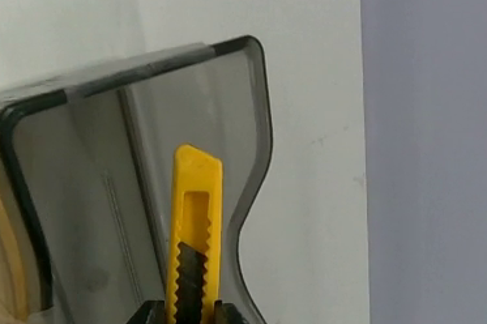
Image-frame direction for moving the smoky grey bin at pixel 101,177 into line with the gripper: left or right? right
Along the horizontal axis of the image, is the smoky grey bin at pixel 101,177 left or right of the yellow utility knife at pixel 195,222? left
